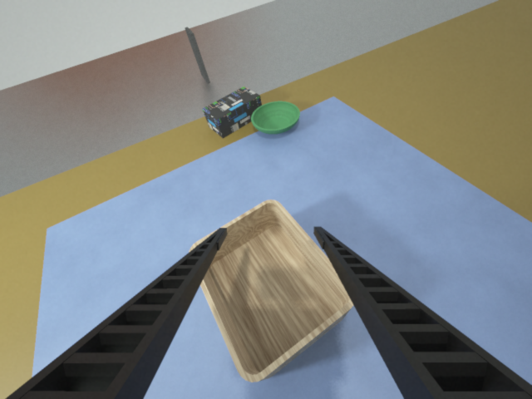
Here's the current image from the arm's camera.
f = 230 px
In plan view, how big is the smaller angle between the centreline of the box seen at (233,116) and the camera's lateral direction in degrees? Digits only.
39

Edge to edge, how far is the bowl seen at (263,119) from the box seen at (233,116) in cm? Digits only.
0.7

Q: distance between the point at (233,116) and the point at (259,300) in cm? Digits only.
30.6

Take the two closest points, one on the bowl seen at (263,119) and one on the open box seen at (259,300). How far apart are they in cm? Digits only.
16.1

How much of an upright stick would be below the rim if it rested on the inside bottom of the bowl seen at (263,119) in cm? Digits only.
2.0

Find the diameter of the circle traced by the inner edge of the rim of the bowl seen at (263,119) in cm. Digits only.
7.8

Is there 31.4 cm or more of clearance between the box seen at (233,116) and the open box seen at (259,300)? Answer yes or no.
no

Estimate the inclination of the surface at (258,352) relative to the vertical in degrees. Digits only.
90

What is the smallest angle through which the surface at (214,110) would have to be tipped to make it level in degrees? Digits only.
0

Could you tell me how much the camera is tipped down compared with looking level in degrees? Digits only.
53

